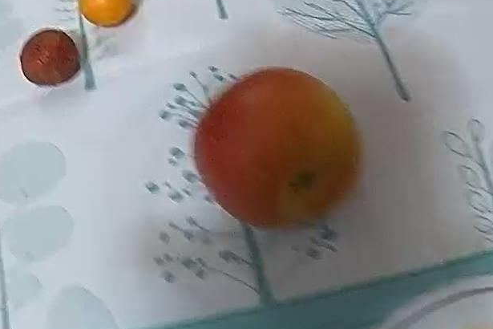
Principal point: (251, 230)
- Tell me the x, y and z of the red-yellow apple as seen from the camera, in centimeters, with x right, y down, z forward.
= 0.9, -3.3, 18.0
